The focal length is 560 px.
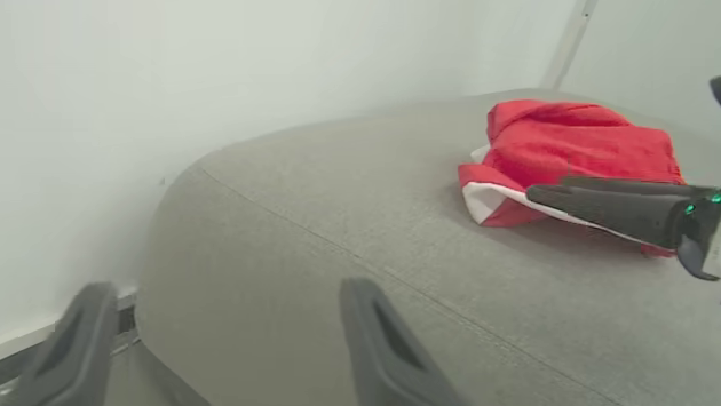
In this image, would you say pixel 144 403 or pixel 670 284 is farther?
pixel 144 403

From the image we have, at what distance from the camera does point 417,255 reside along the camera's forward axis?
45.5cm

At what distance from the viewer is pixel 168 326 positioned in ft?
1.820

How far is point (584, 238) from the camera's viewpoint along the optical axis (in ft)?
1.679

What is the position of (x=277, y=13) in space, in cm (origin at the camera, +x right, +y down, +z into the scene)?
(-11.1, -25.5, 76.4)

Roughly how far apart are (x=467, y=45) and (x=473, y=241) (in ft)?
3.104

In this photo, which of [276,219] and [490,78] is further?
[490,78]

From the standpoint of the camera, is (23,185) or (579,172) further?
(23,185)

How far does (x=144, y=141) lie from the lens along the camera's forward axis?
26.14 inches

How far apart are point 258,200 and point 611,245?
30.2 cm

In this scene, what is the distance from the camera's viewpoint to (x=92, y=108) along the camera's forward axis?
0.579 metres

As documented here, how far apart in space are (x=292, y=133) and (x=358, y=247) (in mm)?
237

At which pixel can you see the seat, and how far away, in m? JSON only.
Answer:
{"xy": [421, 278], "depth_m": 0.441}

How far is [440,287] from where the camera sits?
434mm

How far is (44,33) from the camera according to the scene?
498mm

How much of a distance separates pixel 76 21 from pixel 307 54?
39.6 cm

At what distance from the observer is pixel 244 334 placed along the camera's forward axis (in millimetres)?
495

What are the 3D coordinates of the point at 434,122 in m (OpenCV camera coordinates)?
(0.092, -0.101, 0.756)
